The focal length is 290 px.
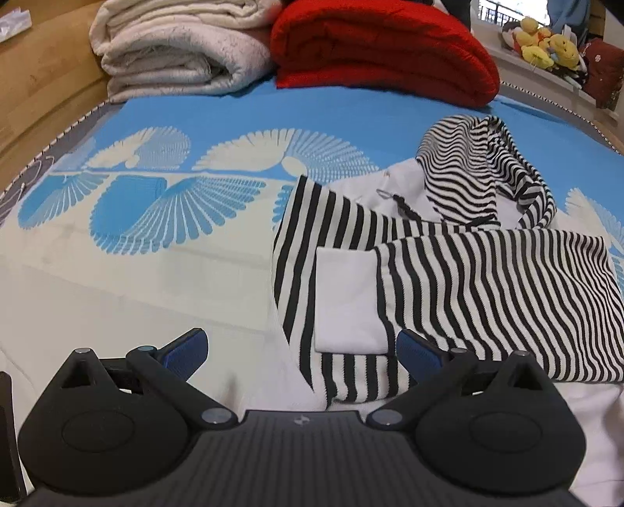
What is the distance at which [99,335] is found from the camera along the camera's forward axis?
0.768ft

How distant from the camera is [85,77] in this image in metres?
0.59

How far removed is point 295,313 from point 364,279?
0.222ft

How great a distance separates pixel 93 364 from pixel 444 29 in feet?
2.45

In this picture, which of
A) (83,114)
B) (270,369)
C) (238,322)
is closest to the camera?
(270,369)

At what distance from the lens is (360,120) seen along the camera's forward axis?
1.638ft

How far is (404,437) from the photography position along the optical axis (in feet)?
0.17

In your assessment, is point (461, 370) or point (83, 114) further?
point (83, 114)

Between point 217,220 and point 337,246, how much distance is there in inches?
5.80

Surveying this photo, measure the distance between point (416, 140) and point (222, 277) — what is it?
40.0 centimetres

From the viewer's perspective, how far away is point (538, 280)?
0.24m

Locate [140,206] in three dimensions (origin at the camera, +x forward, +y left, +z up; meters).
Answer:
(0.358, 0.230, 0.075)

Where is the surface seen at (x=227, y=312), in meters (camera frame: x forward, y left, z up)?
(0.251, 0.068, -0.047)

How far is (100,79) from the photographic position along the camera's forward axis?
25.69 inches

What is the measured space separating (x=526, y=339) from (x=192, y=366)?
270mm

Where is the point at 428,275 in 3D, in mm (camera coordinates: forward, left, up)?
(239, -110, -14)

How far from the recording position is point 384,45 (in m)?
0.50

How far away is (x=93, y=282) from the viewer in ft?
0.91

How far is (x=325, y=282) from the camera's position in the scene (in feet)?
0.81

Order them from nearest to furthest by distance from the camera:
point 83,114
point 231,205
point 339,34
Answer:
point 231,205
point 339,34
point 83,114

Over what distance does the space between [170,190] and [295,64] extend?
468 mm

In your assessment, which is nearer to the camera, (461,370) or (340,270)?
(461,370)

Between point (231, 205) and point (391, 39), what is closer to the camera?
point (231, 205)
